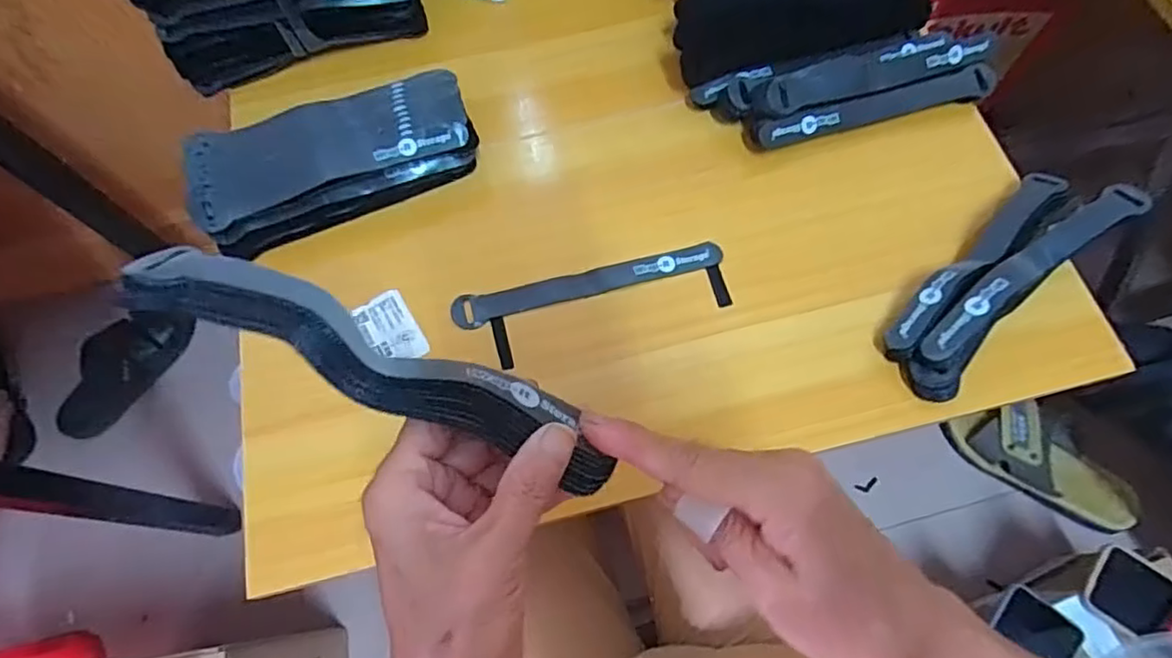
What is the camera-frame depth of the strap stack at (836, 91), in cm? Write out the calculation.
Opposite edges: (711, 114), (996, 45)
True size across the line of sight ≈ 23.2 cm
Size in the image = √((996 − 711)² + (114 − 45)²) = 293 px
Focal length ≈ 620 px
Distance from the camera = focal length × true size ÷ size in the image = 620 × 23.2 ÷ 293 = 49.1 cm
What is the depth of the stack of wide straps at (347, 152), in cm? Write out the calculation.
Opposite edges: (187, 206), (474, 128)
True size across the line of sight ≈ 22.7 cm
Size in the image = √((474 − 187)² + (206 − 128)²) = 297 px
Distance from the camera = focal length × true size ÷ size in the image = 620 × 22.7 ÷ 297 = 47.4 cm
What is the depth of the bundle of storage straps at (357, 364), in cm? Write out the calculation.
Opposite edges: (135, 259), (616, 462)
True size across the line of sight ≈ 19.5 cm
Size in the image = √((616 − 135)² + (462 − 259)²) = 522 px
Distance from the camera = focal length × true size ÷ size in the image = 620 × 19.5 ÷ 522 = 23.2 cm
